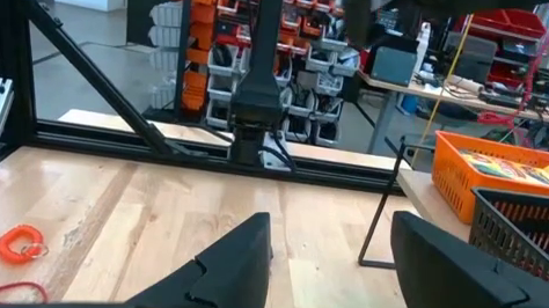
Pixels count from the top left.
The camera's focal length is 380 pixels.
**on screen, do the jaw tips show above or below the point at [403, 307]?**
above

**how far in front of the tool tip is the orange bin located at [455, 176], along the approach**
approx. 24.4 cm

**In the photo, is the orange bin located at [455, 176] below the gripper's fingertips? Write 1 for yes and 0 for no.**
0

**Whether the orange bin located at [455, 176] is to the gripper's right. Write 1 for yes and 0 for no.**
1

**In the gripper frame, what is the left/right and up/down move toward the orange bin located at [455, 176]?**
14.8 cm right / 8.5 cm down

